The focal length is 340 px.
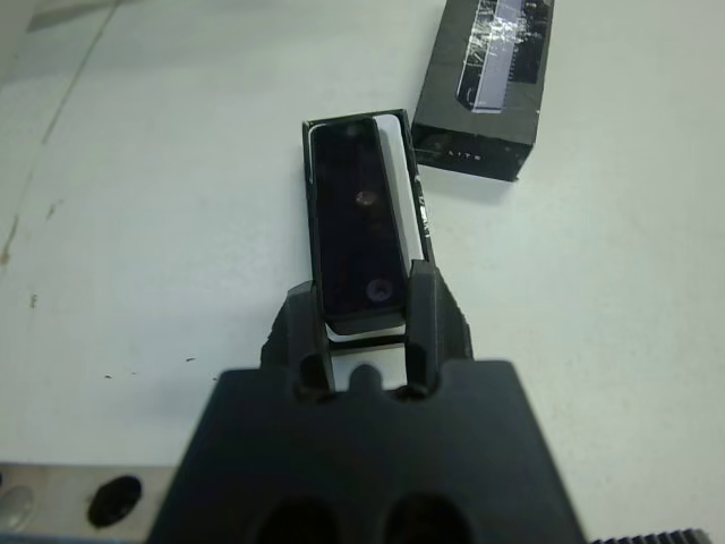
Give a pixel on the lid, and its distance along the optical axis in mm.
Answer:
[488, 79], 151 mm

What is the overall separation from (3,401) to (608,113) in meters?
0.320

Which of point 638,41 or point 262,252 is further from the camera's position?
point 638,41

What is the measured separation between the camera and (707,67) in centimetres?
18.2

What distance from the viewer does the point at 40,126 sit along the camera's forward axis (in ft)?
0.601

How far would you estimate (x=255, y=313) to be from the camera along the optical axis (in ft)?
0.490

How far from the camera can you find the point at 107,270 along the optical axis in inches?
6.19

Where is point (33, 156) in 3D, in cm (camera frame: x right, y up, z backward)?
(-18.6, 7.3, -17.7)

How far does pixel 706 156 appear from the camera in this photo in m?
0.165

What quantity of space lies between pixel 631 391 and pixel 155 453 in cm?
19.4

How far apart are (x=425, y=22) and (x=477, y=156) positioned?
106 millimetres

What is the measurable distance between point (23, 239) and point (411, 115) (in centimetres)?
20.7

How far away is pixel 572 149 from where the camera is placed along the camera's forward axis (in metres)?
0.168

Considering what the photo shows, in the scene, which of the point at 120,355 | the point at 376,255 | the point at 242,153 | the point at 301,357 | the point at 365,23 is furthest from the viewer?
the point at 365,23

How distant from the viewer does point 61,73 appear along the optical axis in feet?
0.637

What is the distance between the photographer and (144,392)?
0.141 meters

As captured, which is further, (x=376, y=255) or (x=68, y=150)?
(x=68, y=150)

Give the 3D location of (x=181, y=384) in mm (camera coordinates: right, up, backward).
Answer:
(-81, -40, -142)
